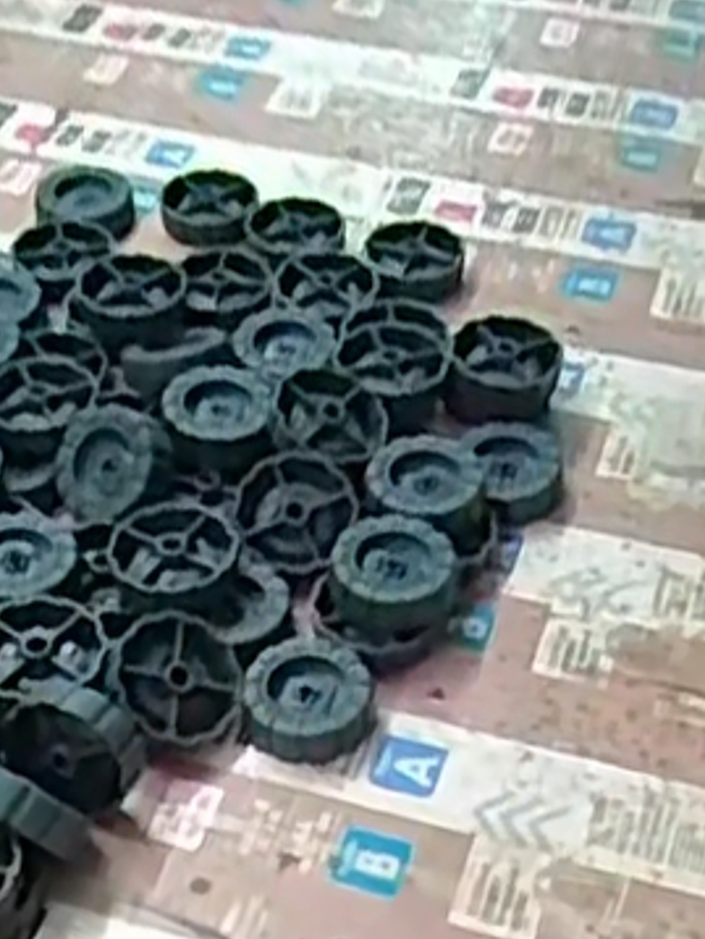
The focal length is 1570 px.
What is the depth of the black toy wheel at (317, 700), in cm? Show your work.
Edge pixels: (241, 705), (376, 705)
True span ≈ 4.0 cm
Span in pixels = 376 - 241 = 135 px
Depth = focal length * true span / span in pixels = 1570 * 4.0 / 135 = 46.5 cm
